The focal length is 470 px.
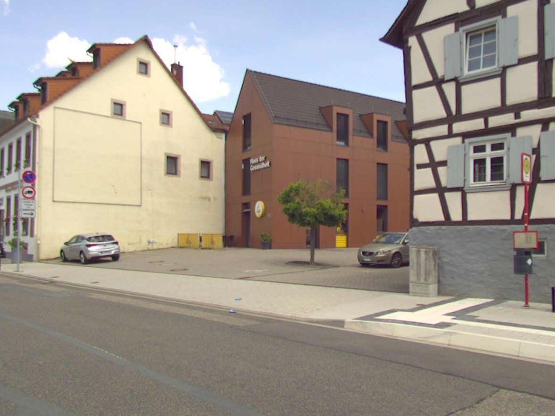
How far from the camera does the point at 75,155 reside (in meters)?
28.0

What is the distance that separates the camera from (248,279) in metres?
17.2

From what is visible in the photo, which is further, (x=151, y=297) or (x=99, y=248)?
(x=99, y=248)

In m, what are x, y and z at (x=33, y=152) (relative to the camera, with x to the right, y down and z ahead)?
(-13.56, -2.97, 27.09)

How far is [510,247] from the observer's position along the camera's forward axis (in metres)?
10.0

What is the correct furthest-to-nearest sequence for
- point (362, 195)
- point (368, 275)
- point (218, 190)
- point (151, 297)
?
point (218, 190), point (362, 195), point (368, 275), point (151, 297)

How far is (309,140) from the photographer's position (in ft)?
98.8

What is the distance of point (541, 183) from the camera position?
966 centimetres

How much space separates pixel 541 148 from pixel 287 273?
37.1ft

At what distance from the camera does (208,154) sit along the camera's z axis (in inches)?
1345

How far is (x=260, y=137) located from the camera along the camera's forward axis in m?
30.1

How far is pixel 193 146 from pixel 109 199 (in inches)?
279

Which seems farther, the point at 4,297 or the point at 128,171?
the point at 128,171

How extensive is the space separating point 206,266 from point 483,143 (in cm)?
1476

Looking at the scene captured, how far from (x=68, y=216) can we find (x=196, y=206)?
846cm

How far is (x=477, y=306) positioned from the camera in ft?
32.5

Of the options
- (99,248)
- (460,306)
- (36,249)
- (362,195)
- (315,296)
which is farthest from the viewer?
(362,195)

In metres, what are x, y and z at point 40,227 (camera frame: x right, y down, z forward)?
(-12.93, 1.04, 26.48)

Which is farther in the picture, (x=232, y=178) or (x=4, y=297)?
(x=232, y=178)

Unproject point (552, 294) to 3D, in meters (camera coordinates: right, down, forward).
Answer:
(5.65, 1.73, 9.42)

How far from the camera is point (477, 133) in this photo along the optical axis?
421 inches

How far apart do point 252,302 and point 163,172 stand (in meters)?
21.3

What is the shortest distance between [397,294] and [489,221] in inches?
128
